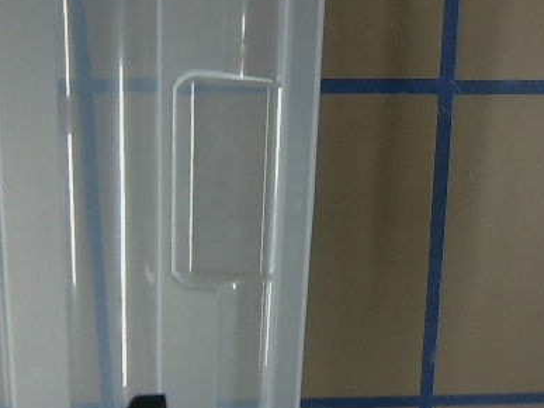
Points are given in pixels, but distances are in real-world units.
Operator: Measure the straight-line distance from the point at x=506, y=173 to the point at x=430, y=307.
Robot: Around 11.1 centimetres, point to point.
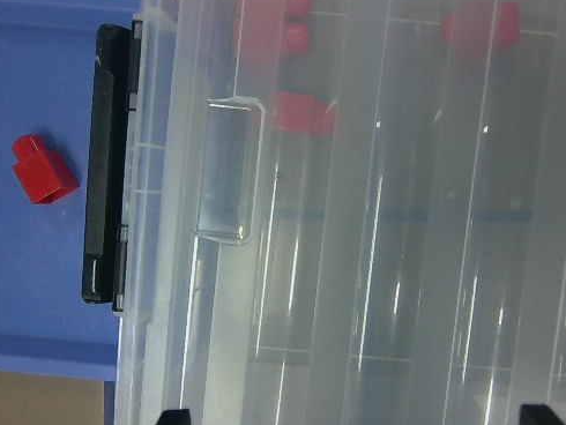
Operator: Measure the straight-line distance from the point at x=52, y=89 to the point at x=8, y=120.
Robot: Around 4.9 centimetres, point to point.
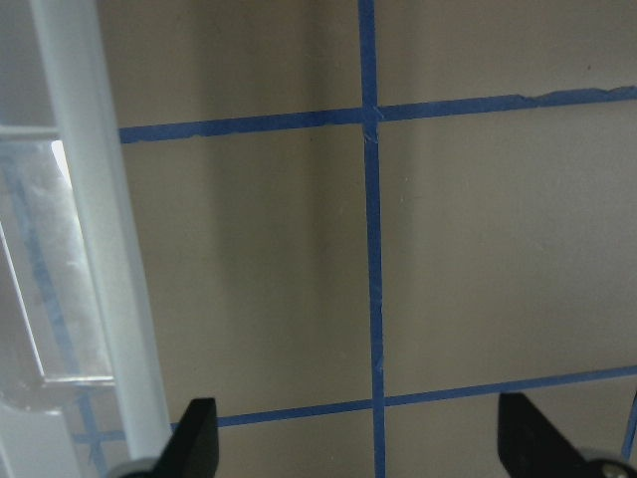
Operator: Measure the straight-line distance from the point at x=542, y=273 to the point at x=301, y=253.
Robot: Around 19.1 centimetres, point to point.
